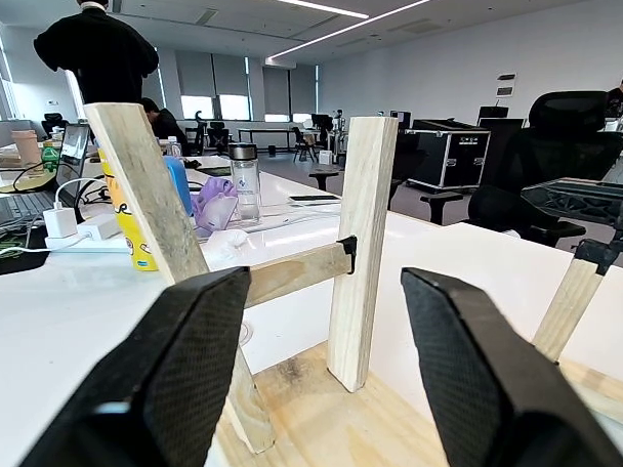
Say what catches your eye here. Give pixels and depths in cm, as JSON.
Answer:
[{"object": "legs", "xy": [360, 244], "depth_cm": 23.3}]

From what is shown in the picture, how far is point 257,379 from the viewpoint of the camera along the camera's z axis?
25.2cm

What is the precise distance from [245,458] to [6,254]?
0.622m

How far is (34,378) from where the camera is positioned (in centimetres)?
28.4

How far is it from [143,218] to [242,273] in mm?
86

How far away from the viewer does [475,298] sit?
68mm

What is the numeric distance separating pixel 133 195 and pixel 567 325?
0.281m

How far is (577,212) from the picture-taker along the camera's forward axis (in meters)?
0.225

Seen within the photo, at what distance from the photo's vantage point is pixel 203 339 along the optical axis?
0.220 feet

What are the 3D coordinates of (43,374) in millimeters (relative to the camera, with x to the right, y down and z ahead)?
(-251, 132, 289)

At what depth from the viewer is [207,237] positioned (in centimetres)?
64.6

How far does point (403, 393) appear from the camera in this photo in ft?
0.868

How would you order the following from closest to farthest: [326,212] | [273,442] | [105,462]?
[105,462] → [273,442] → [326,212]

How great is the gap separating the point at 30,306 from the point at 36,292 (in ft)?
0.142

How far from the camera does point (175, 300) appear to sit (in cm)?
6.9

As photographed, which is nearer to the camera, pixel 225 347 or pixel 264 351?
pixel 225 347

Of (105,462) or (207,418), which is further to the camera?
(207,418)

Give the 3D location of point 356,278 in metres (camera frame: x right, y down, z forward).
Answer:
(0.035, 0.035, 0.240)
